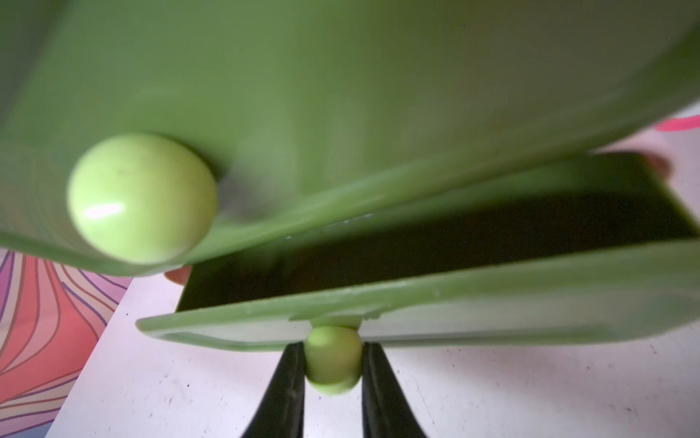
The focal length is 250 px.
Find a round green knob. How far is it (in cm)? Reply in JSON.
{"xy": [334, 344], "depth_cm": 8.6}
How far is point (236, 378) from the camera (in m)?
0.26
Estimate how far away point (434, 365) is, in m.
0.17
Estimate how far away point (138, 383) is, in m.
0.34
